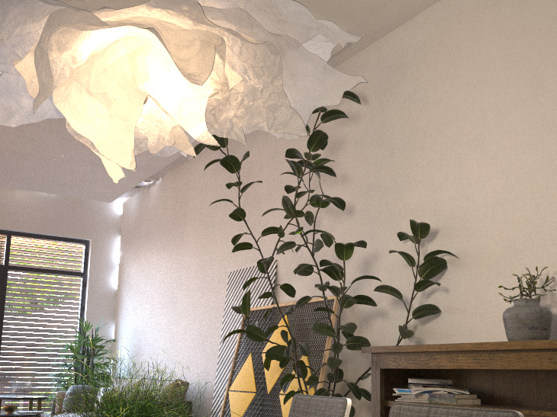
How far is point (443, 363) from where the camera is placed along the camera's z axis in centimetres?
363

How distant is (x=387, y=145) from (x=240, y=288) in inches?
92.3

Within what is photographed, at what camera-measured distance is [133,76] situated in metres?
1.57

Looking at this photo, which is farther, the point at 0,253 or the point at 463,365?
the point at 0,253

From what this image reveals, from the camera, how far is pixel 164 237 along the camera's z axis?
8.68 meters

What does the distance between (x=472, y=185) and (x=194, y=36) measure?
121 inches

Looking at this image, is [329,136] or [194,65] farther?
[329,136]

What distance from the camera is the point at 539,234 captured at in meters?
3.75

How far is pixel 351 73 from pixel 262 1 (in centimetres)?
413

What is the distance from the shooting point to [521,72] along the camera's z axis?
4.04 metres

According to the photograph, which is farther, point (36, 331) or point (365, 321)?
point (36, 331)

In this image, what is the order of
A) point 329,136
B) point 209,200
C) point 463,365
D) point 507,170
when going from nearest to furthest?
point 463,365
point 507,170
point 329,136
point 209,200

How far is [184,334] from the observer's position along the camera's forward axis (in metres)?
7.72

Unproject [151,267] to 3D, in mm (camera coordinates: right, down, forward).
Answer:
(-1691, 783, 8949)

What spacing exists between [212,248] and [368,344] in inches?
135

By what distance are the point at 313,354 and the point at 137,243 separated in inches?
196

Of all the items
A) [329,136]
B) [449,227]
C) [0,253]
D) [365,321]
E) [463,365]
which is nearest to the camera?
[463,365]

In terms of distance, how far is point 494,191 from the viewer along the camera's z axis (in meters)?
4.07

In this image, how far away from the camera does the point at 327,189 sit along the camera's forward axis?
561 cm

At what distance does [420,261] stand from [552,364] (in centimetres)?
154

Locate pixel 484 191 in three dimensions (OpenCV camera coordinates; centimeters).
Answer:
(125, -10, 413)

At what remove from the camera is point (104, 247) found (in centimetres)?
1011

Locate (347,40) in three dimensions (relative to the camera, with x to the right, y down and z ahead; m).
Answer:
(0.17, -0.40, 1.65)
